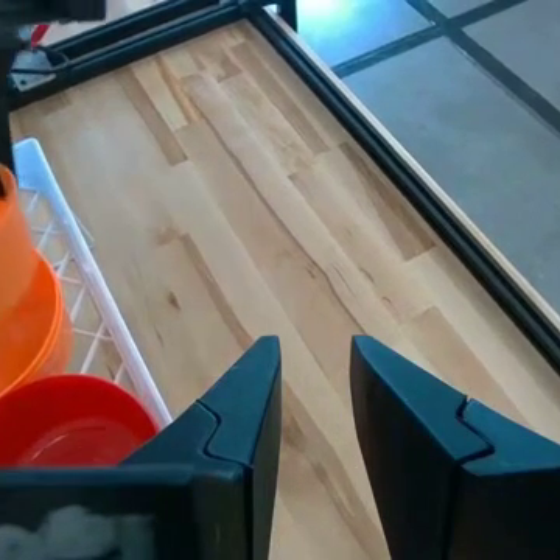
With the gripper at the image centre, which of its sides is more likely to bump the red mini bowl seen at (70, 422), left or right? Left
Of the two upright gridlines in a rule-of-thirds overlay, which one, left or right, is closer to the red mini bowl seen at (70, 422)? Left
